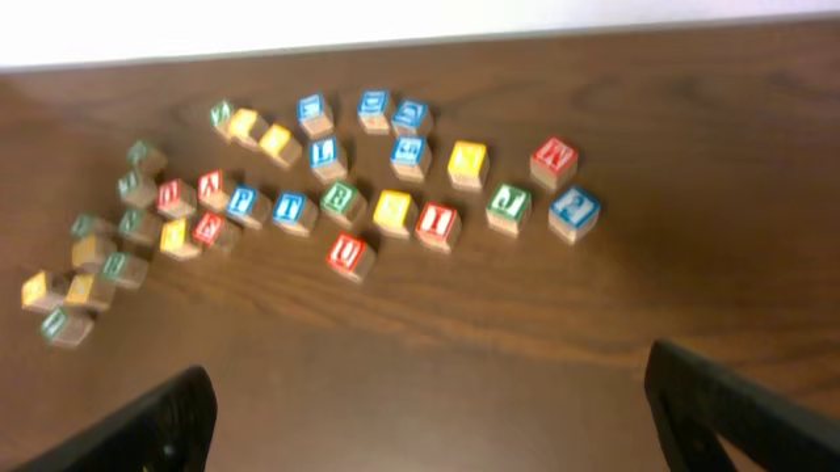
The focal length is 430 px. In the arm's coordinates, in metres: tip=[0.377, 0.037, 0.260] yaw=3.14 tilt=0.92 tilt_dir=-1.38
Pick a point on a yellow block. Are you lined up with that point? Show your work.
Yellow block: at (467, 151)
Where the gripper would land if it went straight down: (502, 431)
Error right in the picture ≈ -0.008 m
Error up in the picture ≈ 0.237 m
Picture right, in the arm's axes = (cos(yaw), sin(yaw)) = (cos(3.14), sin(3.14)) = (-1.000, 0.002)
Picture up, in the arm's axes = (-sin(yaw), cos(yaw)) = (-0.002, -1.000)
Move = error right × picture right + error up × picture up = -0.008 × (-1.000, 0.002) + 0.237 × (-0.002, -1.000) = (0.008, -0.237) m
Goal = tip + move = (0.377, 0.037) + (0.008, -0.237) = (0.385, -0.200) m
Length of the move = √(0.008² + (-0.237)²) = 0.237 m
Lined up (within 0.02 m)? 0.237 ≥ 0.02, so no
